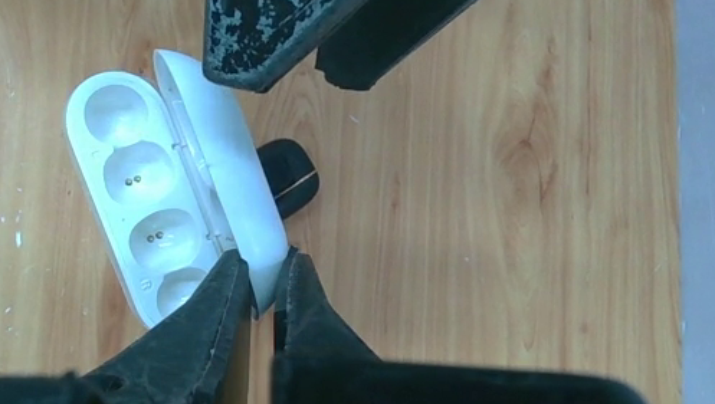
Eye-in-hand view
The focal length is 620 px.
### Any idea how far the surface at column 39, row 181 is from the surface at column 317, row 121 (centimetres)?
That's roughly 17.4 centimetres.

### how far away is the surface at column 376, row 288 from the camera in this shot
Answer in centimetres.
It's 41.0 centimetres away.

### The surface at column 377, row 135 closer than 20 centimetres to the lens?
no

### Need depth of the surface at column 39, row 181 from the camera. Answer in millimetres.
Around 325 millimetres.

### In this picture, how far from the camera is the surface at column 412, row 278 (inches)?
The camera is 16.6 inches from the surface at column 412, row 278.

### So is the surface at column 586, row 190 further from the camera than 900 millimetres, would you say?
no

